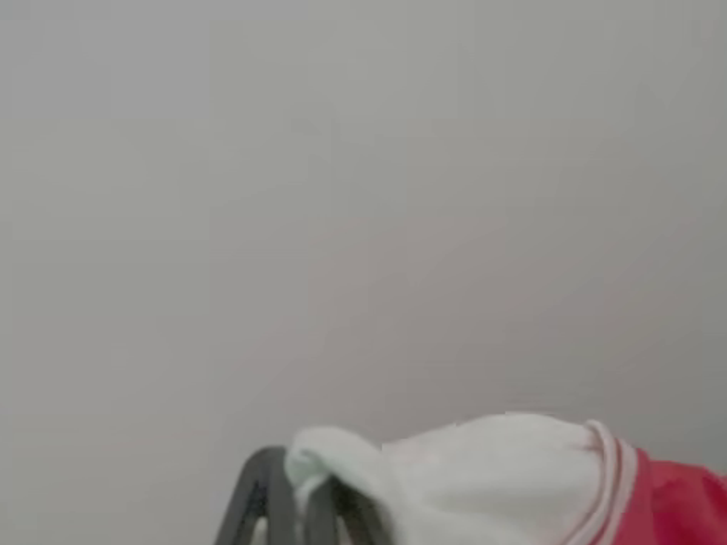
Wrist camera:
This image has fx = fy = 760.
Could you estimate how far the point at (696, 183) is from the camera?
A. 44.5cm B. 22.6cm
A

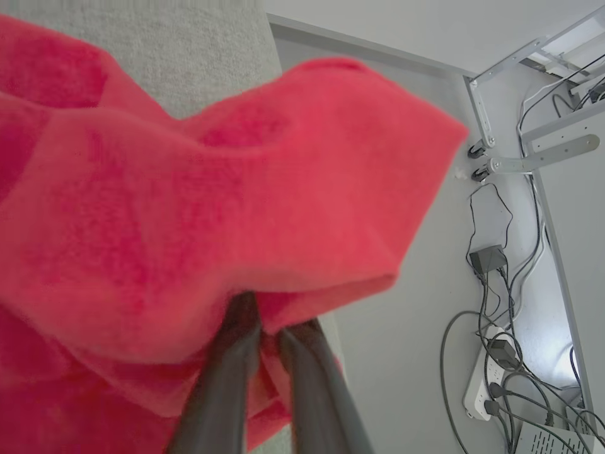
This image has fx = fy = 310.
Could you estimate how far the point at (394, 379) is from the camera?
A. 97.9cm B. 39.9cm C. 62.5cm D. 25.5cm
C

